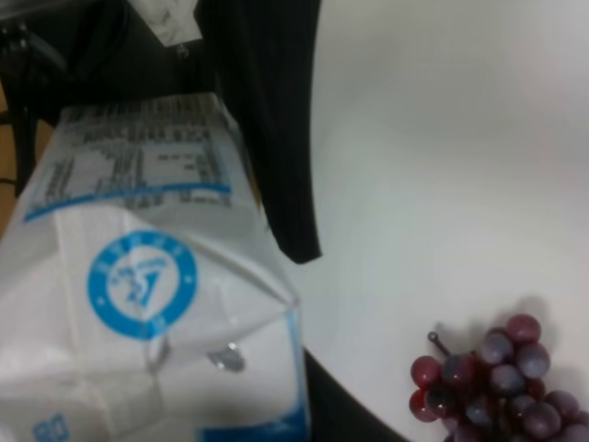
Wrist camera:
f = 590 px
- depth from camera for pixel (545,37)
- 34.3 centimetres from the camera.
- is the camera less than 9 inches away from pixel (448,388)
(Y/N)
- N.
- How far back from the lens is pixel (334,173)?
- 39.1 centimetres.
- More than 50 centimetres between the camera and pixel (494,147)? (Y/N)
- N.
